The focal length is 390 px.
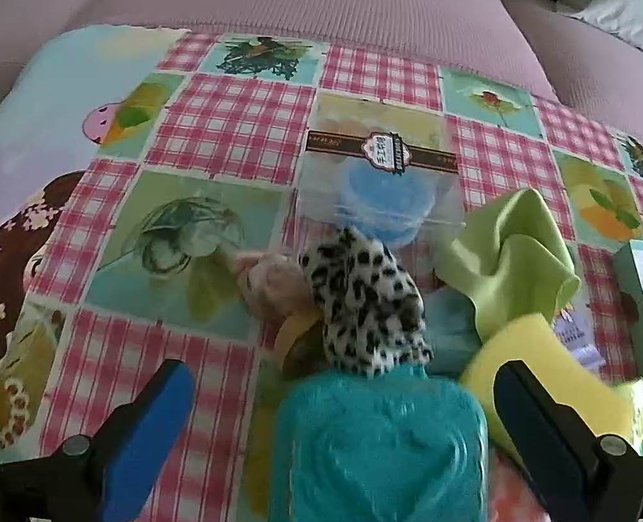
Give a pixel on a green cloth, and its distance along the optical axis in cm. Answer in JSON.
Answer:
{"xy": [509, 265], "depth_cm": 22.4}

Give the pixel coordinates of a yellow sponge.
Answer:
[547,379]

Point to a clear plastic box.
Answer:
(375, 176)

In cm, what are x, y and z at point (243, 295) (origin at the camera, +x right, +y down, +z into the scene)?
(-4.7, 2.1, 23.5)

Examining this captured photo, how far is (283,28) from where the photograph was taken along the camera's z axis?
408 mm

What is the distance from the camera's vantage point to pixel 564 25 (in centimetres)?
58.9

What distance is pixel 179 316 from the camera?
0.747 ft

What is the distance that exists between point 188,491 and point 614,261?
14.45 inches

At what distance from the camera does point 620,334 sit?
0.250 m

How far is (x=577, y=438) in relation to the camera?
0.068 meters

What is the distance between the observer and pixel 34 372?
0.194m

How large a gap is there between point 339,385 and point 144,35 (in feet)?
1.457

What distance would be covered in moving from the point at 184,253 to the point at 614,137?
50.9cm

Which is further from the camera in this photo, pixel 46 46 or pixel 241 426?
pixel 46 46

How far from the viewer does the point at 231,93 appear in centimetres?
32.9

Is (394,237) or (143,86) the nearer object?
(394,237)

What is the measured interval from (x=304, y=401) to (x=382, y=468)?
0.119 feet

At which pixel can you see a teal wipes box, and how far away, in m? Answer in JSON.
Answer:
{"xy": [380, 475], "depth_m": 0.118}

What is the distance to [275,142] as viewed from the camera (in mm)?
304

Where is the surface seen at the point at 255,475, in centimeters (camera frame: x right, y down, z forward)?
(-3.7, 11.7, 18.9)

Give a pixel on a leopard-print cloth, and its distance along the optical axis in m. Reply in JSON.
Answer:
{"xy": [369, 309], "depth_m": 0.133}

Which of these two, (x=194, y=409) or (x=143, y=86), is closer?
(x=194, y=409)
